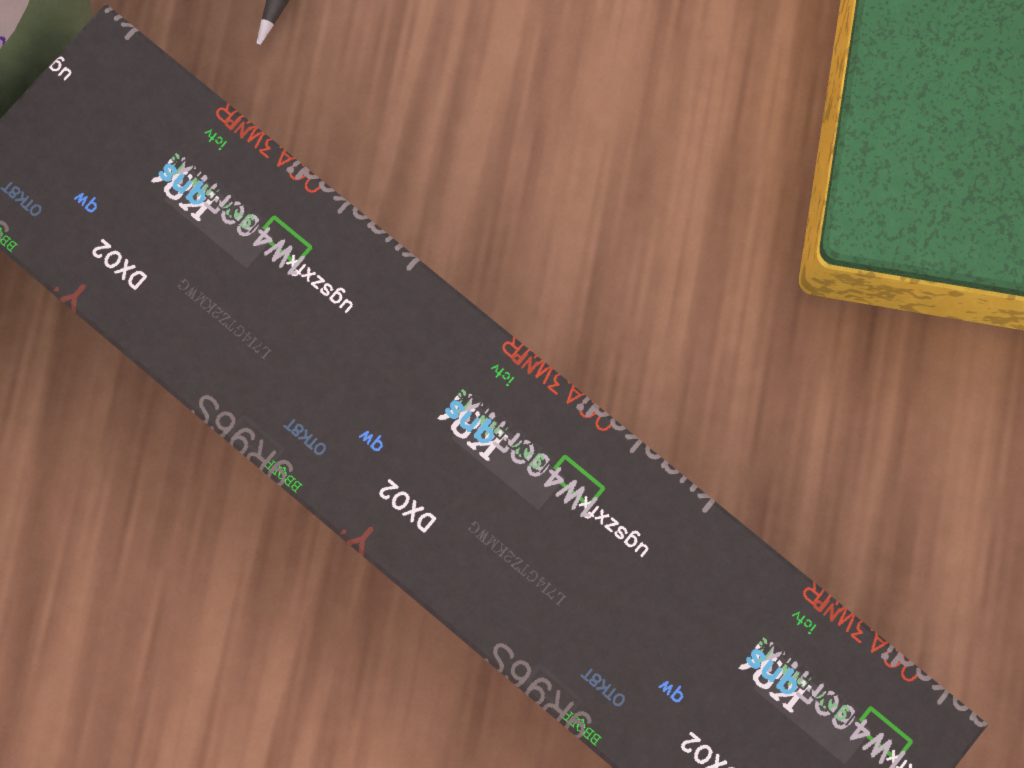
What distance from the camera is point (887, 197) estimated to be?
320mm

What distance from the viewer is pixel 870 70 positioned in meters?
0.32

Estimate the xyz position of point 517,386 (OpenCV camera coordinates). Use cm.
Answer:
(0.1, 0.0, 31.0)

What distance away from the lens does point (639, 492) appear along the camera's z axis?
30.6 cm

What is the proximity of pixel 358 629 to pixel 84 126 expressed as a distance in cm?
10.7

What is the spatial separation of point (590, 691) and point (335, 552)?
0.216ft

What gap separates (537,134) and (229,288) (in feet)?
0.25

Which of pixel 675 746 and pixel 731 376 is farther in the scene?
pixel 731 376

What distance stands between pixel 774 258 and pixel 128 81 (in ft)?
0.42

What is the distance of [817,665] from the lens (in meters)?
0.30

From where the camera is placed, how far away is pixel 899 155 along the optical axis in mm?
321

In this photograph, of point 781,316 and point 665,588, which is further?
point 781,316

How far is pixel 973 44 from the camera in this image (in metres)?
0.32

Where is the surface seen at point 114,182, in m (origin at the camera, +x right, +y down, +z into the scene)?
(-0.071, -0.036, 0.317)

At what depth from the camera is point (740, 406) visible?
13.63 inches

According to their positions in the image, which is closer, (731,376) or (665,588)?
(665,588)

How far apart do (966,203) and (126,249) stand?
0.15 metres

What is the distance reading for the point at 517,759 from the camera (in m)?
0.34

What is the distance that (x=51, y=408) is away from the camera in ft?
1.14

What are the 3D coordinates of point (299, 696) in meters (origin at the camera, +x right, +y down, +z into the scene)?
(-0.040, 0.059, 0.338)

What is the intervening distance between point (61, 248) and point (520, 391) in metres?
0.09
